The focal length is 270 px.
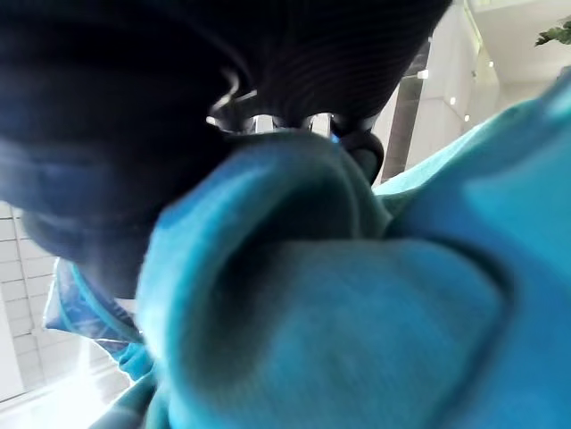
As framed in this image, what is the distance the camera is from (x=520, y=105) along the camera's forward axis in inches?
2.92

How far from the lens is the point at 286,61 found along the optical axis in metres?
0.061

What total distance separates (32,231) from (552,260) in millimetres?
109

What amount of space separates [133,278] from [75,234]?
16 mm

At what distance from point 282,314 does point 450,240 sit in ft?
0.124

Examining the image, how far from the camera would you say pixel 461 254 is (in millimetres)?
54

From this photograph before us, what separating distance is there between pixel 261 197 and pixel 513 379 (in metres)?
0.056

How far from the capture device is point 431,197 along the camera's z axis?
6.2 centimetres

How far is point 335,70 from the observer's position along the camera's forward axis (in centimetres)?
6.6

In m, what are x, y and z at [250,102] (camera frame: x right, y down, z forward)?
(-0.008, -0.034, 0.076)

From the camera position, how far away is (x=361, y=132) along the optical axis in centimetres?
11.0

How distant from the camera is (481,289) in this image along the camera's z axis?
0.050m

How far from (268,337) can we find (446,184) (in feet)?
0.167

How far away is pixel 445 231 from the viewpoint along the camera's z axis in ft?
0.189

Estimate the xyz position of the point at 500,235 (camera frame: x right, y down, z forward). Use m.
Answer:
(0.043, 0.002, 0.053)

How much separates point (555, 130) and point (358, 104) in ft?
0.149

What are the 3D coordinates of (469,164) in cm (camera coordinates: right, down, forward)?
(4.3, -1.4, 6.1)

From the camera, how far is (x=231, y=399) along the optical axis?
52mm
